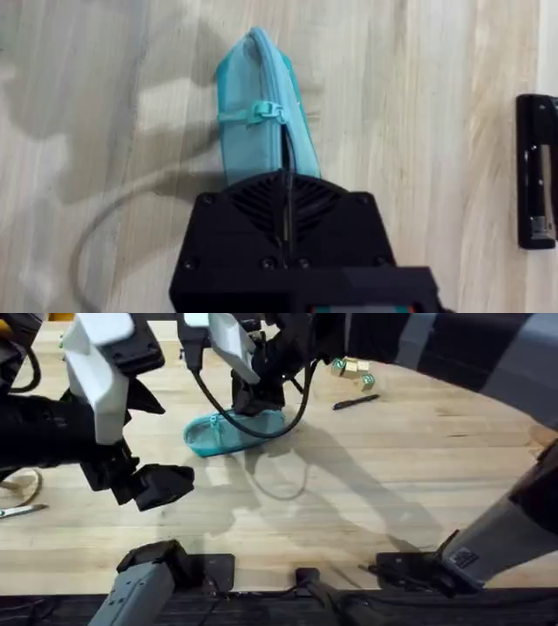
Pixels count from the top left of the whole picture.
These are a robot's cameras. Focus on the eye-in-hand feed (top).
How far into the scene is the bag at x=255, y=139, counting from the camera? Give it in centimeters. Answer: 25.1
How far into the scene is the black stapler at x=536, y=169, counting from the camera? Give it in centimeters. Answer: 36.9
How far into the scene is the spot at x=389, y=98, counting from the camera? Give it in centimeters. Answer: 35.8
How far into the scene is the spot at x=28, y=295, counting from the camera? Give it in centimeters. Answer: 28.3
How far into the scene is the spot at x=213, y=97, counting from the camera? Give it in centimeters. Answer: 32.2
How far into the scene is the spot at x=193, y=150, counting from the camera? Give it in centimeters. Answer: 31.6
